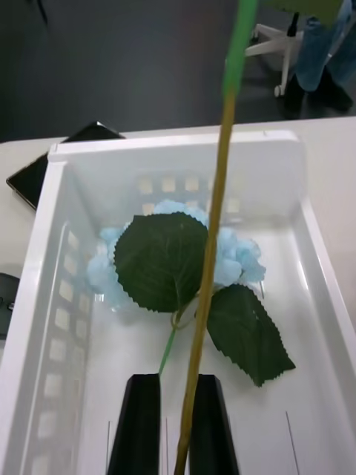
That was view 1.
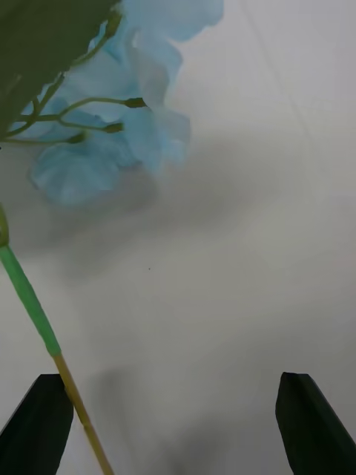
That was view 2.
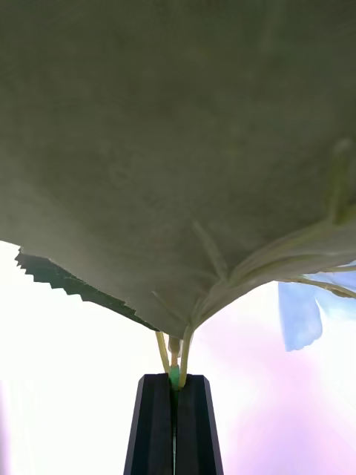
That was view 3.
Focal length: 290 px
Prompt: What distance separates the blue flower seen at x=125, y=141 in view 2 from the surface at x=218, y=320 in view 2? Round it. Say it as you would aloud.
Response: Ten centimetres.

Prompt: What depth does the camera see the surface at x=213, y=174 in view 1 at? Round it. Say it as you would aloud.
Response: Thirty centimetres.

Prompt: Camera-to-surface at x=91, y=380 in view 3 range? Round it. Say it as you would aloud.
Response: Twenty-five centimetres.

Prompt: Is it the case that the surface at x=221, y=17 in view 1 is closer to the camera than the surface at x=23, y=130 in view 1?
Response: Nope.

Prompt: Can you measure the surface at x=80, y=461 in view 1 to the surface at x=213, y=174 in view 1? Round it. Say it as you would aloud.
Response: Twenty-nine centimetres.

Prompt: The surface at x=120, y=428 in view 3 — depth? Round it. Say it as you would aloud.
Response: Twenty-five centimetres.

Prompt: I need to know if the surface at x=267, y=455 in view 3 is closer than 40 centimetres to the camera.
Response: Yep.

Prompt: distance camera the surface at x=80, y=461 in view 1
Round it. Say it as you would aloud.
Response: Twenty-four centimetres.

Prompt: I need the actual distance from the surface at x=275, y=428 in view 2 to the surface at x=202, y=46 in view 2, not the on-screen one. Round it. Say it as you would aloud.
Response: Twenty-one centimetres.

